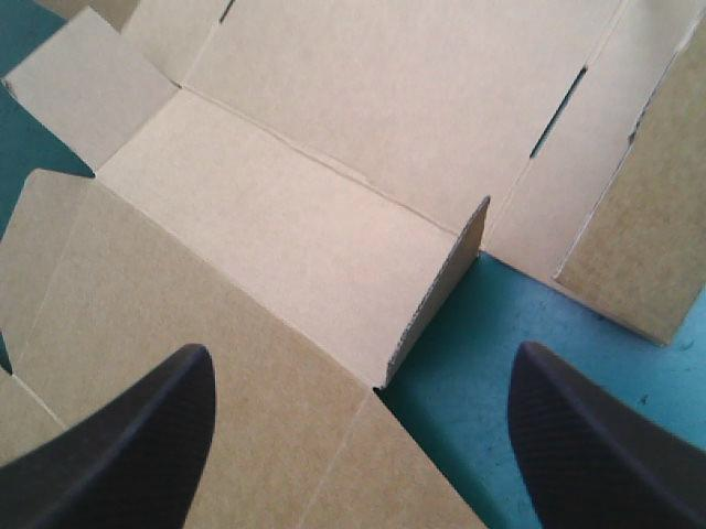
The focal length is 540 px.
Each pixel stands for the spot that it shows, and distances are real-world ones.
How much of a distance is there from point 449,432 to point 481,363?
0.136 ft

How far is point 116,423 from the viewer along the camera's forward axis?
0.086m

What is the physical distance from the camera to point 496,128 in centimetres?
32.4

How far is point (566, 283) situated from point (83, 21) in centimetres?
41.3

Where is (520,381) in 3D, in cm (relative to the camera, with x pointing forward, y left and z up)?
(11.3, -3.5, -3.0)

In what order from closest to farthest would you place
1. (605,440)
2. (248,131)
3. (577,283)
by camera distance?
(605,440) → (577,283) → (248,131)

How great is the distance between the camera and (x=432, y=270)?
31.9cm

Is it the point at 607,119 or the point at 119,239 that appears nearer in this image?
the point at 607,119

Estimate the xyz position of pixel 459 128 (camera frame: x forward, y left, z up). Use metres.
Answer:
(0.332, -0.066, 0.067)

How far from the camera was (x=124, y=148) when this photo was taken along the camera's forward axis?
0.428m

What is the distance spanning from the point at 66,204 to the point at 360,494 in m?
0.312

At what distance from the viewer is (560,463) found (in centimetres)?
9.5

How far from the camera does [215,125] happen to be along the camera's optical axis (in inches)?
15.97

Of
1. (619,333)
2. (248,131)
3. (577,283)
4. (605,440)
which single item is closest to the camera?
(605,440)

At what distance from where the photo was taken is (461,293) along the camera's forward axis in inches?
12.22

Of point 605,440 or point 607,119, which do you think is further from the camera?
point 607,119

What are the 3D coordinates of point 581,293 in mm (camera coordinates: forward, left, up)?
(209, -88, -21)

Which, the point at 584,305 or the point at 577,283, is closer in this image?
the point at 577,283

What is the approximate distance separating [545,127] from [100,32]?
345mm

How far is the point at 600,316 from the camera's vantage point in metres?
0.280

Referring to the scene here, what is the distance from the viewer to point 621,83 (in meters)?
0.302
